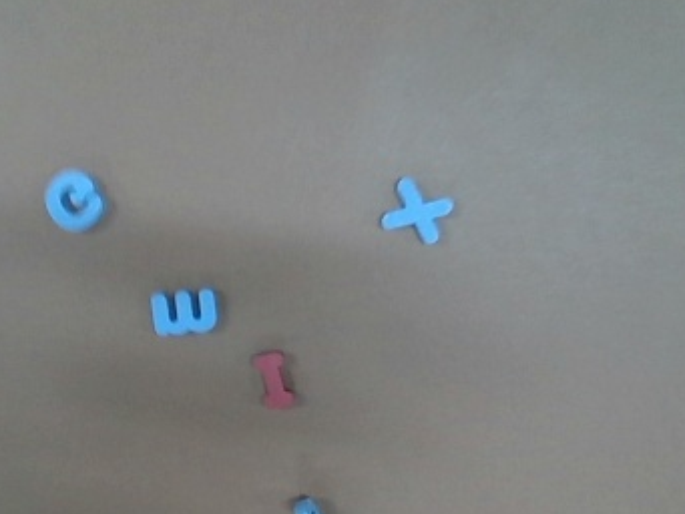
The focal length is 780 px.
### Report the depth value at the spot at (29, 420). Answer in cm.
45.2 centimeters.

### What is the distance between the spot at (29, 420) and the spot at (408, 77), measured point to point? Answer in cm.
29.7 centimeters.

### Estimate how far from the lens the spot at (408, 77) is. Answer in cm.
43.1 centimeters.

### Depth of the spot at (254, 103) from the viewer? Answer in cm.
43.5 centimeters.

### Tell me the distance from the viewpoint to the spot at (171, 73). Answer in cm.
43.5 centimeters.

### What distance is there between the spot at (171, 73) and the spot at (35, 225)? Answer in cm.
11.8 centimeters.

